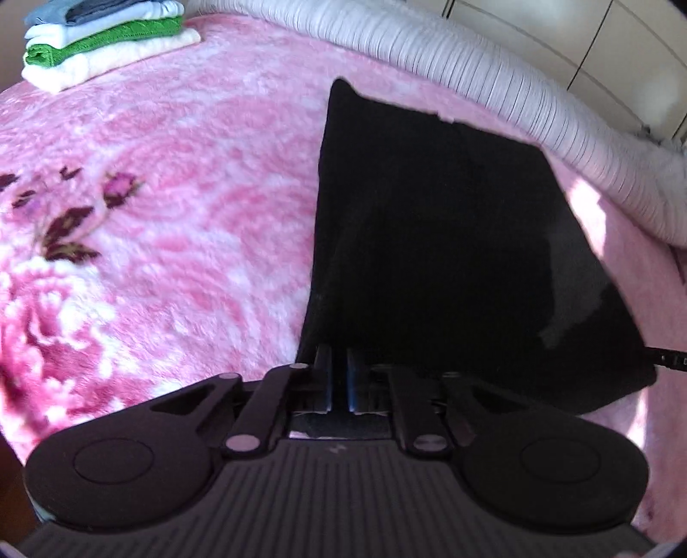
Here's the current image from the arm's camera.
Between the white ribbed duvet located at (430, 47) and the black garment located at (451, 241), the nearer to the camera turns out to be the black garment.
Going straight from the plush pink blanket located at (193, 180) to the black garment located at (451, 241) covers 221 mm.
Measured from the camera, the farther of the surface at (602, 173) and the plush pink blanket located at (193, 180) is the surface at (602, 173).
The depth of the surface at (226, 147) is 284 mm.
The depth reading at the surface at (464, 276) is 236 mm.
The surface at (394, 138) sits 346 mm from the camera.
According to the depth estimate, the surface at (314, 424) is 151 mm from the camera.
